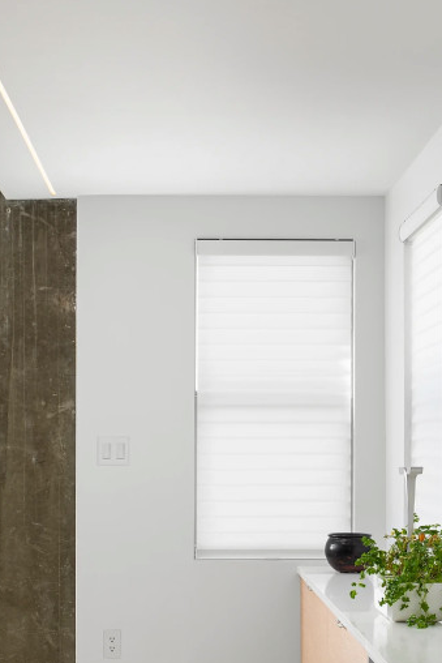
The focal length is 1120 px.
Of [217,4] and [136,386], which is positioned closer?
[217,4]

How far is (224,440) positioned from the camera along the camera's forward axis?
16.9 ft

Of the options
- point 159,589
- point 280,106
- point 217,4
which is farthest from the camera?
point 159,589

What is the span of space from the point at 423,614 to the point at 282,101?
173 centimetres

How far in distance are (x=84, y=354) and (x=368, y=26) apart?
2.46 metres

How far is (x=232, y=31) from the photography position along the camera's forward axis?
3132 millimetres

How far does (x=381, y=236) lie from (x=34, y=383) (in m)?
1.75

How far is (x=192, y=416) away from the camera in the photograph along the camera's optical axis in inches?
201

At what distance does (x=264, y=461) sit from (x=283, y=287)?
0.81 metres

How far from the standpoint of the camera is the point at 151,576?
5042 mm

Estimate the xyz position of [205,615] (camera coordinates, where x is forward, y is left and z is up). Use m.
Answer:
(5.04, 0.07, -1.30)

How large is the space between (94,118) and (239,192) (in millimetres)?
1300

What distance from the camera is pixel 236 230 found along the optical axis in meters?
5.19

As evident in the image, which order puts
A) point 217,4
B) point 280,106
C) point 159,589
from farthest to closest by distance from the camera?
1. point 159,589
2. point 280,106
3. point 217,4

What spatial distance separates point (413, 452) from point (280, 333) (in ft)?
3.04

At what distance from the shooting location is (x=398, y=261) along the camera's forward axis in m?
4.90

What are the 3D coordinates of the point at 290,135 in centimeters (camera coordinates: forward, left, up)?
(418, -26, 72)

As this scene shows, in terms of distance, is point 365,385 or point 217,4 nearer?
point 217,4

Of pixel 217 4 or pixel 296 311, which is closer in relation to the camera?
pixel 217 4

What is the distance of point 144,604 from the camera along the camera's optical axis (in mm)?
5030

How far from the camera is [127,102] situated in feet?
12.3

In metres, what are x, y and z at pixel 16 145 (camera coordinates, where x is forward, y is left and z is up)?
(4.26, 0.77, 0.70)

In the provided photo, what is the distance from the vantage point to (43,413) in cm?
515
